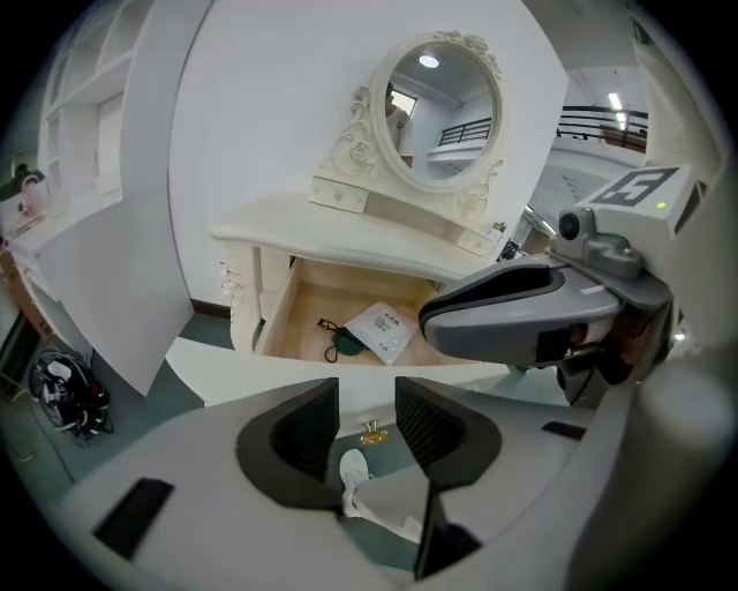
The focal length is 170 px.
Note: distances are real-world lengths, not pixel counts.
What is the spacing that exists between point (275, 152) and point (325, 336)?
0.640 m

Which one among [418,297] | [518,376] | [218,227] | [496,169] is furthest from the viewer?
[518,376]

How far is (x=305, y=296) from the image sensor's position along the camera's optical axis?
348mm

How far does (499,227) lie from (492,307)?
0.851 m

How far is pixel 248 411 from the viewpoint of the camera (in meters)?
0.061

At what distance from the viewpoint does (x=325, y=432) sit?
0.088 m

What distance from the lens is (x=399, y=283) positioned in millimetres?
421

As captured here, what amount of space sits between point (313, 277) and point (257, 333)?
20.4 cm

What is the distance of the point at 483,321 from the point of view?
2.76 inches

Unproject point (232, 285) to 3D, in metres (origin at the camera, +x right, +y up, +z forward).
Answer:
(-0.278, 0.019, 0.296)

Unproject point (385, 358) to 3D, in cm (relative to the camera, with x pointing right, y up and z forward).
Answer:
(2.5, -10.4, 27.5)

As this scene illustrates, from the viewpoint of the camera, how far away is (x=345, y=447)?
0.571m

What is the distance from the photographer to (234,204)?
527 mm

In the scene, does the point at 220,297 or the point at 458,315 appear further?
the point at 220,297

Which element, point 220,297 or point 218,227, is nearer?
point 218,227

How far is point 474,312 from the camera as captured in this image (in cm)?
7.7

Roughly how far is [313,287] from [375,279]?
0.475 feet
